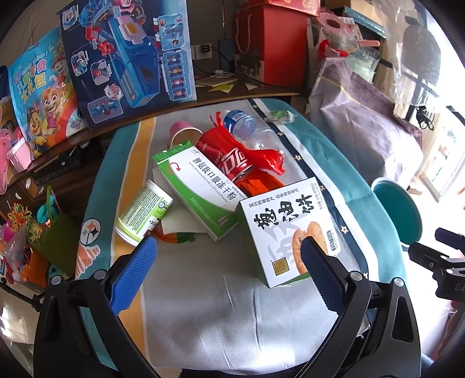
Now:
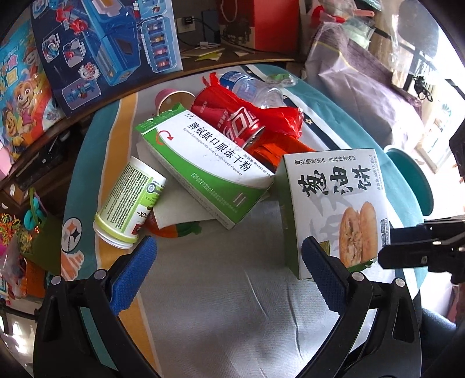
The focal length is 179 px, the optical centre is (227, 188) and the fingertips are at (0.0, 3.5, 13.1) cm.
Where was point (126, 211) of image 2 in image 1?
[142, 218]
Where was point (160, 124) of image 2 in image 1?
[171, 157]
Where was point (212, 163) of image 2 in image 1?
[206, 192]
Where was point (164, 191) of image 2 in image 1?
[170, 208]
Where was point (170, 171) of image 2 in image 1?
[176, 194]
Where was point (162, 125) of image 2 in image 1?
[173, 157]
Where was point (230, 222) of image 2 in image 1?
[215, 236]
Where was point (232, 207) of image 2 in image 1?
[217, 225]
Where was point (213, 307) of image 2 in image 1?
[195, 298]
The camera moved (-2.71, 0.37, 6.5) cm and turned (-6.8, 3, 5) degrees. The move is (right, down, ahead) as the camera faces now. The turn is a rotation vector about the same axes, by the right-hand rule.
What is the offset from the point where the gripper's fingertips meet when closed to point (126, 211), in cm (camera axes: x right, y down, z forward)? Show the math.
Same point in image 1: (142, 218)
Lens distortion: too large to triangulate
Depth by eye: about 15.1 cm
Right of the camera: about -9.6 cm
Down from the camera: about 2.1 cm
From the fingertips = (right, down, depth) - fingertips = (-9.6, 2.1, 15.1) - (0.0, 3.5, 13.1) = (-9.6, -1.4, 2.0) cm
Between the fingers? no
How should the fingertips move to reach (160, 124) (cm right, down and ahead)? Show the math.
Same point in image 1: (171, 157)
Lens distortion: too large to triangulate
Depth by eye: about 19.4 cm
Right of the camera: about -8.0 cm
Down from the camera: about -7.7 cm
From the fingertips = (right, down, depth) - fingertips = (-8.0, -7.7, 19.4) - (0.0, 3.5, 13.1) = (-8.0, -11.2, 6.3) cm
Between the fingers? no
